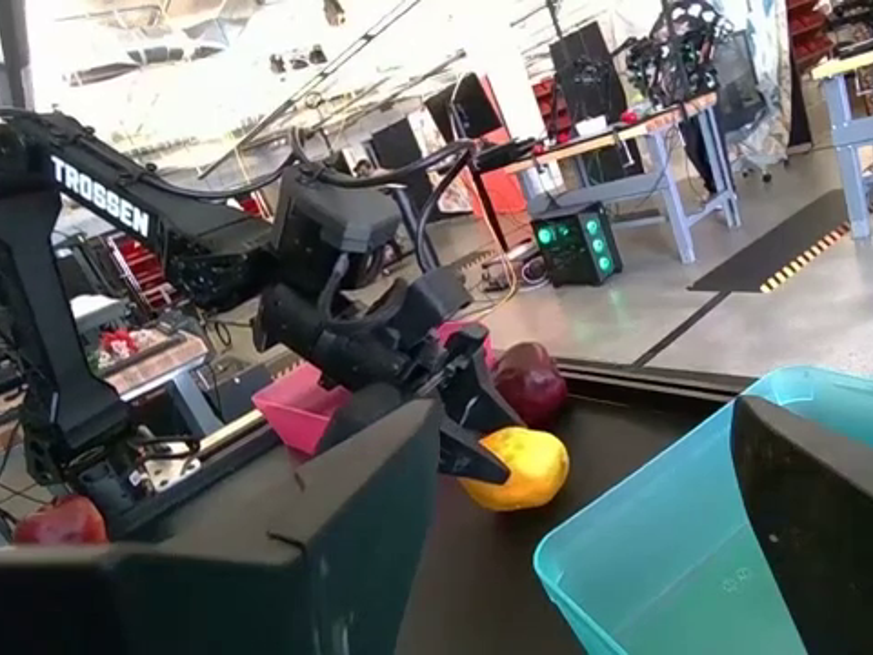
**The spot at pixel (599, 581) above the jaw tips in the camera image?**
No.

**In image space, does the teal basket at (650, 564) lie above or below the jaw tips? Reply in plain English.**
The teal basket at (650, 564) appears below the jaw tips in the photo.

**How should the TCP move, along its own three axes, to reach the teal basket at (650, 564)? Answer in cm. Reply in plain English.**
Move the gripper 5.1 centimetres right, 15.9 centimetres down and 13.9 centimetres forward.

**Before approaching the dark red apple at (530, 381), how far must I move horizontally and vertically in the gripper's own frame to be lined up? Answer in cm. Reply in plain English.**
Move 0.9 centimetres left and 16.5 centimetres down.

